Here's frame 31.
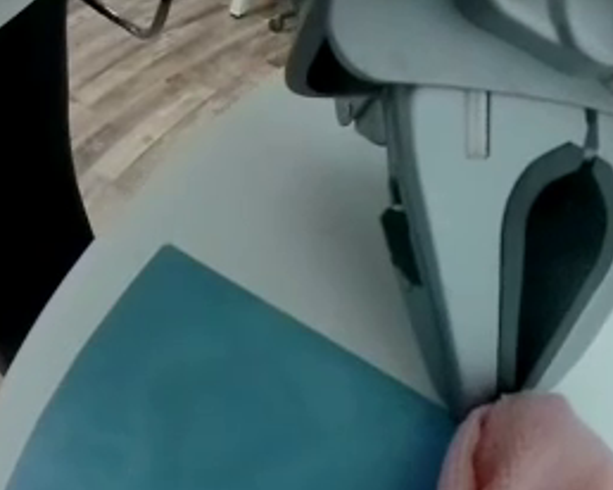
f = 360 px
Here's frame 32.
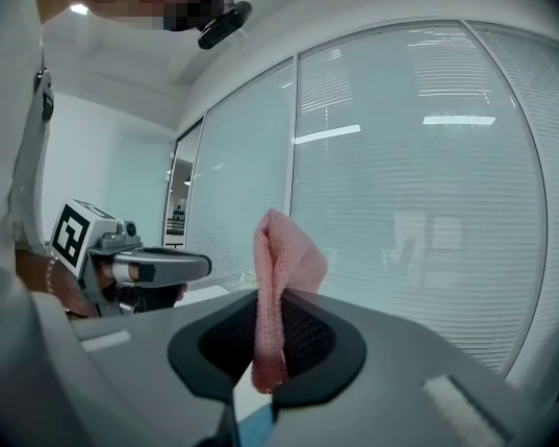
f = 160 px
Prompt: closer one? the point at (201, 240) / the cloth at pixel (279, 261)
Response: cloth at pixel (279, 261)

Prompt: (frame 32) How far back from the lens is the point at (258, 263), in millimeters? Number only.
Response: 105

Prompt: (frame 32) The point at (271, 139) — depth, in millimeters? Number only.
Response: 824

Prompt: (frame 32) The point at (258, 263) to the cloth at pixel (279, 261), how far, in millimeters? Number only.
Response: 14

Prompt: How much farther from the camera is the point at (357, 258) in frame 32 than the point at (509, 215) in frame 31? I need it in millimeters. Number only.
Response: 487

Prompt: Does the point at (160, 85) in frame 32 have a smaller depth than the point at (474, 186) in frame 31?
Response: no

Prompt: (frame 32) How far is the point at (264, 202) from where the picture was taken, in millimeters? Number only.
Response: 829

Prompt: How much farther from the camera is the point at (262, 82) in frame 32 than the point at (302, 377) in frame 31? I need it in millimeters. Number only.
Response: 797

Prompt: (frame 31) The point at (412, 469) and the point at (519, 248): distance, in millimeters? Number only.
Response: 75

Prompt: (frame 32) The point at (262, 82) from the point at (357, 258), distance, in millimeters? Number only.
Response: 1287

